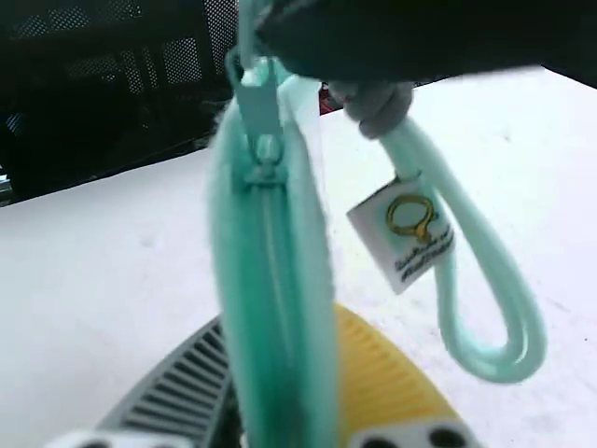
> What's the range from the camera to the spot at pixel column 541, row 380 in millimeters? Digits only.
273
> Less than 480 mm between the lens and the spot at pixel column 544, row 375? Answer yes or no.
Yes
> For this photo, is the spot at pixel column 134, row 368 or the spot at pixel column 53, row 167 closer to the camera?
spot at pixel column 134, row 368
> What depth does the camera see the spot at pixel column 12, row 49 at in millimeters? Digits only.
433
